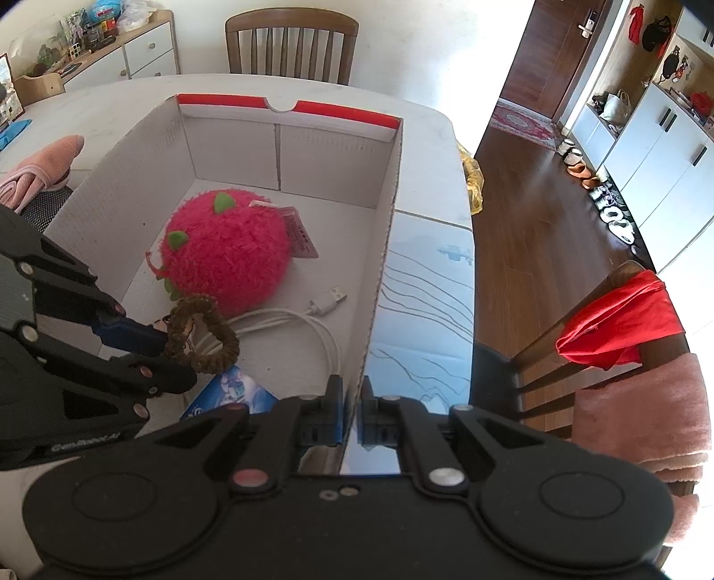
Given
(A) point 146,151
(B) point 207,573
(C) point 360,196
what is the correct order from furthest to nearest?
(C) point 360,196
(A) point 146,151
(B) point 207,573

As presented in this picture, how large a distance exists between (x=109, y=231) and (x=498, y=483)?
0.28 meters

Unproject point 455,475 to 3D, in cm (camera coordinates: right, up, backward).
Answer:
(2.0, -3.5, -6.2)

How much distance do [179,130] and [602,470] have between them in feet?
1.21

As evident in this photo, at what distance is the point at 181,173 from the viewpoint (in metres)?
0.28

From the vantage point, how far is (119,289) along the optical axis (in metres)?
0.22

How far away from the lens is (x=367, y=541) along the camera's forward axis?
0.04m

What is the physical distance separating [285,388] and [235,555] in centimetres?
18.9

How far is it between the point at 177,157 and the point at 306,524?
0.33 meters

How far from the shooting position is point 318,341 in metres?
0.24

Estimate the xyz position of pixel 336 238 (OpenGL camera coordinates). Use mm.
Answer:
(-22, 63, -291)

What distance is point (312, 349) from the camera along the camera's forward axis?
0.786 ft

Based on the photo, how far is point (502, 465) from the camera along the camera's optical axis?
0.204ft

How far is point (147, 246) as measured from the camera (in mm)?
251

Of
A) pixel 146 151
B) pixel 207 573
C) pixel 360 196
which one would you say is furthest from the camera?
pixel 360 196

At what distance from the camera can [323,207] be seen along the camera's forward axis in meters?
0.31

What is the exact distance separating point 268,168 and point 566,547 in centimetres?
33.5

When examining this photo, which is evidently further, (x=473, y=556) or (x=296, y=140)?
(x=296, y=140)

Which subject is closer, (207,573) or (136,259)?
(207,573)

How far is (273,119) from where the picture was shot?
25.0 cm

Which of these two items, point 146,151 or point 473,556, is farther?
point 146,151

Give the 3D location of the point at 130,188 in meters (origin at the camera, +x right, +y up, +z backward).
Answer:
(-0.189, 0.099, -0.210)

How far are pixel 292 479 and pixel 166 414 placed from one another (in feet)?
0.63
